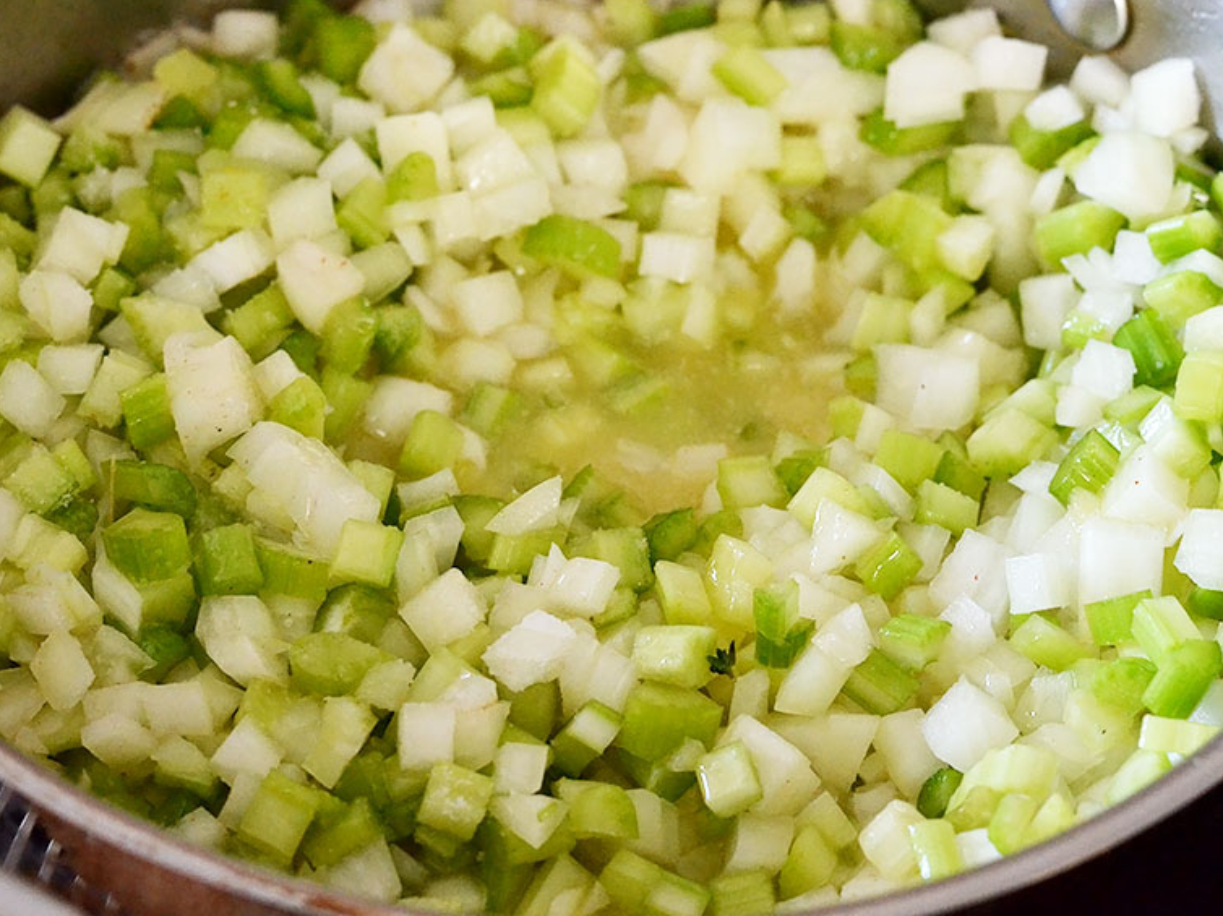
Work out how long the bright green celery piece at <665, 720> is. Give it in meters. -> Roughly 0.014 meters.
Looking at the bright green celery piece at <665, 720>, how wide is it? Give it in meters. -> I'd say 0.010 meters.
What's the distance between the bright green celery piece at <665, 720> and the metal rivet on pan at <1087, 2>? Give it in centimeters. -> 13.9 centimeters
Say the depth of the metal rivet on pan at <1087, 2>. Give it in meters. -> About 0.408 meters from the camera.
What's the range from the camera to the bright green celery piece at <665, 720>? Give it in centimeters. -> 35.0 centimeters.
